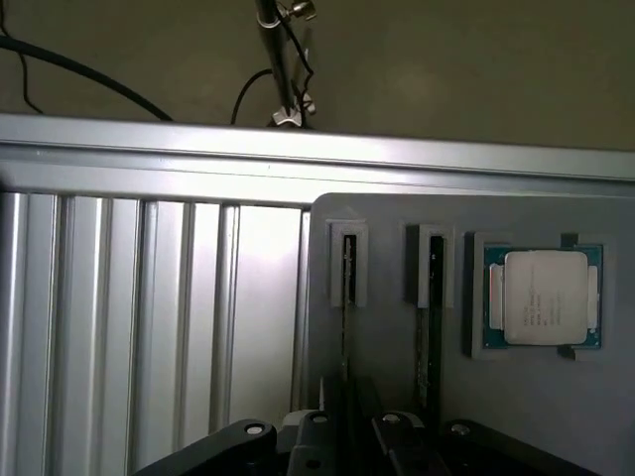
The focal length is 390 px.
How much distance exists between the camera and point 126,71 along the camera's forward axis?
1.044m

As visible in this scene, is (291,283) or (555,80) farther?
(555,80)

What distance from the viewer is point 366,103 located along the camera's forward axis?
3.459 feet

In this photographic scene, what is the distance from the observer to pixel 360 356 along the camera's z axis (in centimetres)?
18.3

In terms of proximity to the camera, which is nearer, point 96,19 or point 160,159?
point 160,159

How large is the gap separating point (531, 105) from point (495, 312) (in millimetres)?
1109

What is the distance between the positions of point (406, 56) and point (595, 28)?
0.540 metres

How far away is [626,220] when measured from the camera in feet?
0.605

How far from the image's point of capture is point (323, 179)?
0.192 m

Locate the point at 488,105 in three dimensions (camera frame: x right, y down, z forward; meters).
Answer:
(0.472, -0.377, 1.064)

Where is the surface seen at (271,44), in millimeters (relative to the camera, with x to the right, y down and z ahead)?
(-47, -204, 398)

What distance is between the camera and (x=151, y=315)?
191 mm

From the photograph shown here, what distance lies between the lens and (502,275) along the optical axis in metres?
0.172

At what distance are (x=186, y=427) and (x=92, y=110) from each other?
109.8 cm

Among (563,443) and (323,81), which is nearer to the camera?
(563,443)

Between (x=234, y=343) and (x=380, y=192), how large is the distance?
10.4 cm

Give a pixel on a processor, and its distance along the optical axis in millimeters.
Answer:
(543,297), 171 millimeters

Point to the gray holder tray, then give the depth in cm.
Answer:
(516, 407), 18.5 cm

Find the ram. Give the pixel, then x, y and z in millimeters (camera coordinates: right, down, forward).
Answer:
(347, 287), at (13, 19, 165)

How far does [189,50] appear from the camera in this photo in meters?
1.048
